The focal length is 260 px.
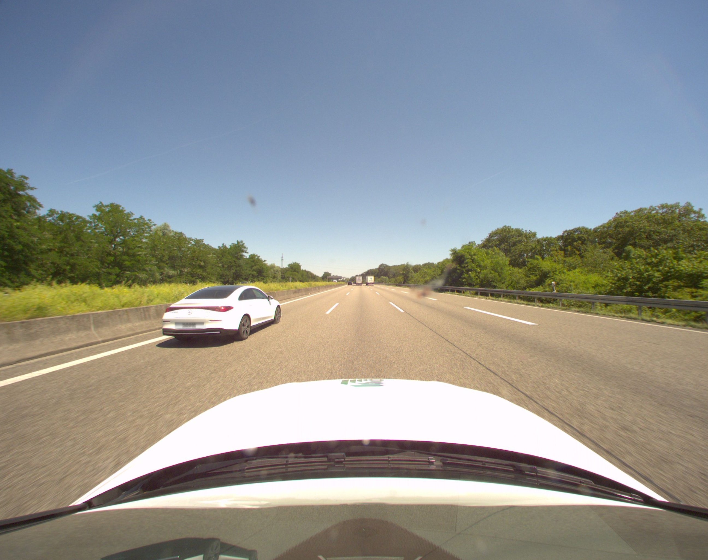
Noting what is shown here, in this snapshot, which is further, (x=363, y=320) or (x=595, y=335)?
(x=363, y=320)

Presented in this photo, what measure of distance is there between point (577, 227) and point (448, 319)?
194ft

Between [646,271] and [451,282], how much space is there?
22170 millimetres

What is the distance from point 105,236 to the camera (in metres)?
32.2

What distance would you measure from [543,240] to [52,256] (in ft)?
265

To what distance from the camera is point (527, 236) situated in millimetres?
70615

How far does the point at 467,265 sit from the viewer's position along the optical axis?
1261 inches

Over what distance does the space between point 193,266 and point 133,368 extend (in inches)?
2187

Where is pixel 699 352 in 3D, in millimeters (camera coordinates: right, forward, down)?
(6830, 5318, 1473)

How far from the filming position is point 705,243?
3272 cm

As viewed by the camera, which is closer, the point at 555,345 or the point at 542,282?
the point at 555,345

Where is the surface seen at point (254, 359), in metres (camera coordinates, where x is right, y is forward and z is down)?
(-2.06, 5.22, 1.57)

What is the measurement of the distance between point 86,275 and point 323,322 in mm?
35373

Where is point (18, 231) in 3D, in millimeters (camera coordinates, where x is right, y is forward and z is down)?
(-29708, 23138, -4050)

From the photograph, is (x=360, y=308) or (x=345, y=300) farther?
(x=345, y=300)

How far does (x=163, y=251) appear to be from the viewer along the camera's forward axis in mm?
48754

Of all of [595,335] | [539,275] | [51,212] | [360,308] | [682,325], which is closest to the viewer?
[595,335]

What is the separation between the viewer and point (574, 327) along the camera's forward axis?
8.22 meters

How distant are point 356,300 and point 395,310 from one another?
770cm

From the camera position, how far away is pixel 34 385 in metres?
4.03

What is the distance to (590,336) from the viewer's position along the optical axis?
6.95 meters

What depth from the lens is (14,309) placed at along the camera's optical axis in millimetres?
5770

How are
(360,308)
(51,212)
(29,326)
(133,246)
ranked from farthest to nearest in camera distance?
(133,246), (51,212), (360,308), (29,326)
